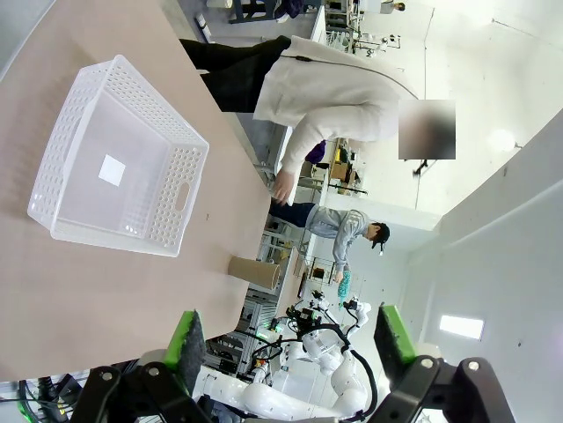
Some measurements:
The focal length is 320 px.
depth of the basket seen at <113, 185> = 49.1 centimetres
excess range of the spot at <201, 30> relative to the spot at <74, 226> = 142.9 centimetres
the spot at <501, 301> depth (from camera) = 212.6 centimetres
